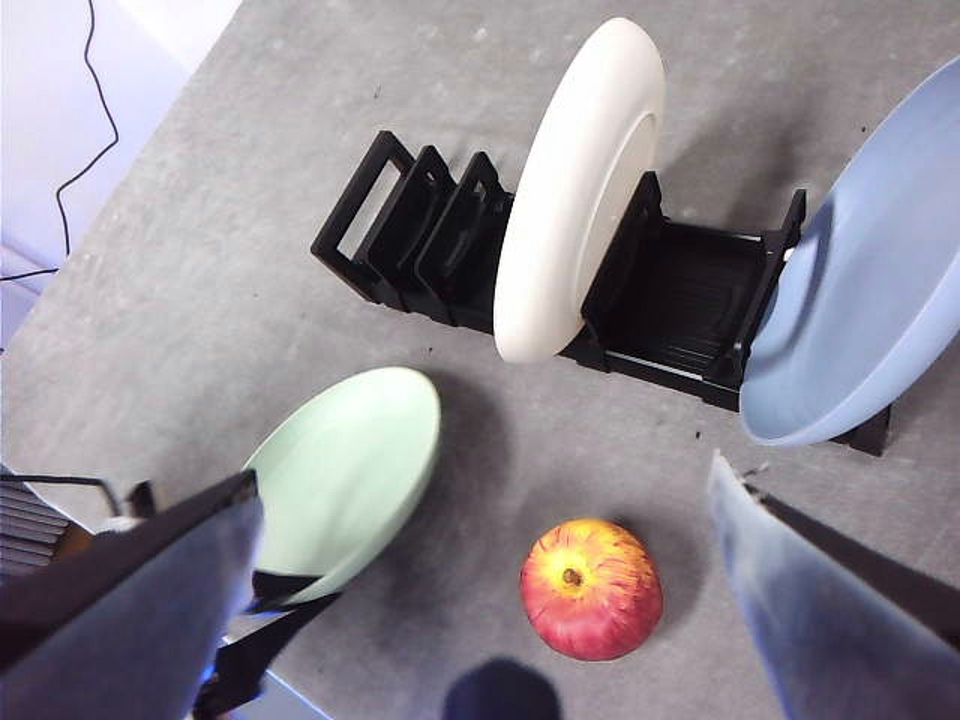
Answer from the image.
Question: Relative to the green plate at (345, 468), is the gripper on the right or the left in this photo? Return JSON.
Answer: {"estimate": "right"}

Question: Is the apple at (591, 593) inside the sphere of radius 12 centimetres centered on the gripper fingertips? Return JSON.
Answer: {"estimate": true}

Question: Tell me whether the green plate at (345, 468) has to head closer to the camera or farther from the camera to reach the apple at (591, 593). Return JSON.
Answer: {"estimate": "closer"}

